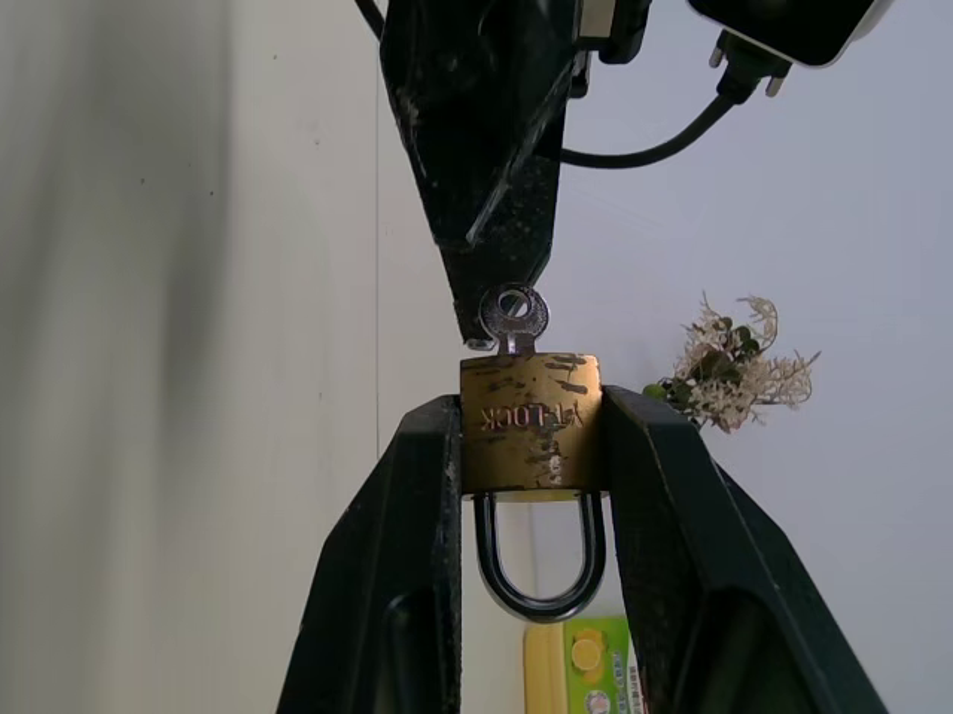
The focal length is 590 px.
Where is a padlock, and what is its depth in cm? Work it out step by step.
Position in the image: (530, 402)
Edge pixels: (530, 288), (536, 620)
Apparent span = sqrt((536 - 530)^2 + (620 - 288)^2) = 332 px
True span ≈ 5.7 cm
Depth = focal length * true span / apparent span = 590 * 5.7 / 332 = 10.1 cm
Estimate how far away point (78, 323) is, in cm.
14.3
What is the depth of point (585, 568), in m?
0.099
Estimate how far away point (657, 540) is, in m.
0.069
